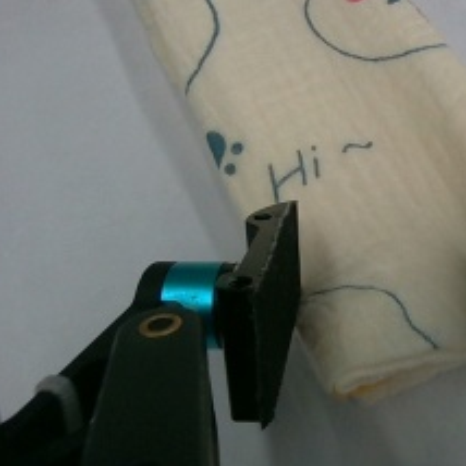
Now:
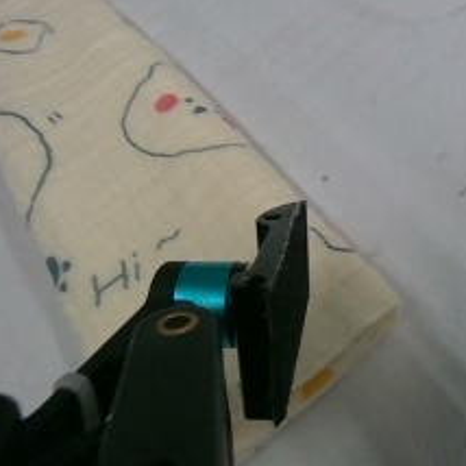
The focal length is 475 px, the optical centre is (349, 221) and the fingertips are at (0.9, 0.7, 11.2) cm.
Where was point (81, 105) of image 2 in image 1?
out of view
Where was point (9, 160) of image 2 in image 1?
[171, 14]
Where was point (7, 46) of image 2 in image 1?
out of view
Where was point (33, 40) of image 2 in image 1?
out of view
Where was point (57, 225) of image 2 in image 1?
[227, 98]
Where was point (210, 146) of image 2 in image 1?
[409, 51]
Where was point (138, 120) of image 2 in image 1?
[324, 9]
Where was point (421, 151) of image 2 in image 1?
out of view
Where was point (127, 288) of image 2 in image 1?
[306, 184]
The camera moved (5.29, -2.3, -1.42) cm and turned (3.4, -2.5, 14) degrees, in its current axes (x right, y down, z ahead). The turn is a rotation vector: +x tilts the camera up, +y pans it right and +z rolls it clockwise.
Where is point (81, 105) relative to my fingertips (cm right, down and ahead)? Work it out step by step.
Same point in image 1: out of view, so can't triangulate
Estimated depth ≈ 17.3 cm
Right of the camera ≈ -9.9 cm
Down from the camera ≈ -4.3 cm
From the fingertips = (right, down, depth) − fingertips = (-9.9, -4.3, 17.3) − (0.9, 0.7, 11.2) = (-10.8, -5.0, 6.1) cm
Between the fingers? no
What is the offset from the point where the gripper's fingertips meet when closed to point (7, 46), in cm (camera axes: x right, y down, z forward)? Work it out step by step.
Same point in image 1: out of view, so can't triangulate
Estimated depth ≈ 20.0 cm
Right of the camera ≈ -14.6 cm
Down from the camera ≈ -7.4 cm
From the fingertips = (right, down, depth) − fingertips = (-14.6, -7.4, 20.0) − (0.9, 0.7, 11.2) = (-15.5, -8.1, 8.8) cm
Between the fingers? no
